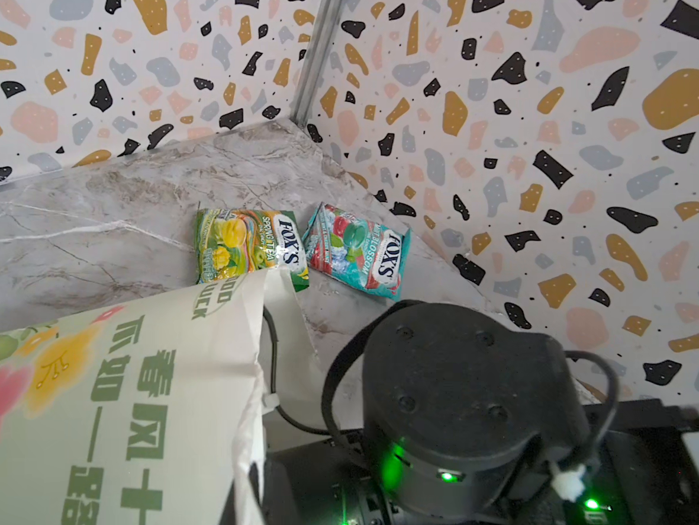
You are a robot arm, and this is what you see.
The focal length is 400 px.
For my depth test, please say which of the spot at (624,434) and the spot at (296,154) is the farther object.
The spot at (296,154)
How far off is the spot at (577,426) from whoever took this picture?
Roughly 0.143 m
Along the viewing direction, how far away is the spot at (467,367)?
Roughly 0.152 m
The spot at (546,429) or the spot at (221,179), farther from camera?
The spot at (221,179)
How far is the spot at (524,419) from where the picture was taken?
Roughly 0.141 m
